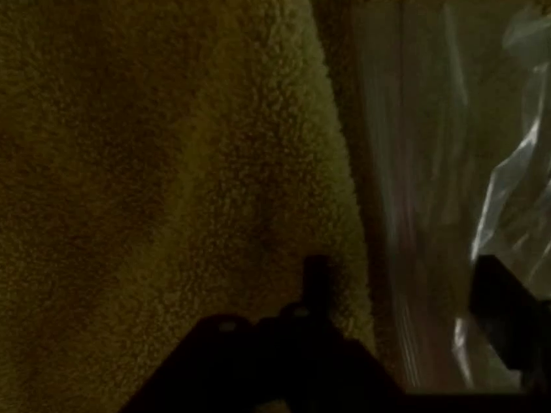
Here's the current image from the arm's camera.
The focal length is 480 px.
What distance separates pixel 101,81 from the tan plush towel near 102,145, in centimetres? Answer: That's roughly 2.2 cm.
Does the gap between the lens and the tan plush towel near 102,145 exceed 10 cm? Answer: yes
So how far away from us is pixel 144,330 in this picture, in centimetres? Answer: I'd say 18.8 cm.
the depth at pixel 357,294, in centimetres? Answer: It's 16.2 cm away.
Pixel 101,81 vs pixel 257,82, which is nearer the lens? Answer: That would be pixel 257,82.
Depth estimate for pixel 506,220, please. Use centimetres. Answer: I'd estimate 17.7 cm.
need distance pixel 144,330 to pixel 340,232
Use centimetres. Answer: They're about 8.8 cm apart.
